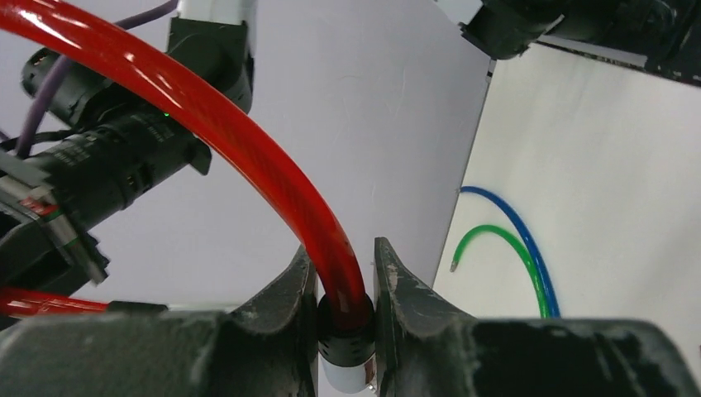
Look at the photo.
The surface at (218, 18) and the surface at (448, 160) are 24 inches apart.
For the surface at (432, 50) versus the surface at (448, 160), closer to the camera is the surface at (432, 50).
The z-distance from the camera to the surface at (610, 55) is 15 inches.
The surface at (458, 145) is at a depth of 31 inches.
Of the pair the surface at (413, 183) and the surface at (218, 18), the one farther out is the surface at (413, 183).
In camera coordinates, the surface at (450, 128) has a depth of 30 inches.
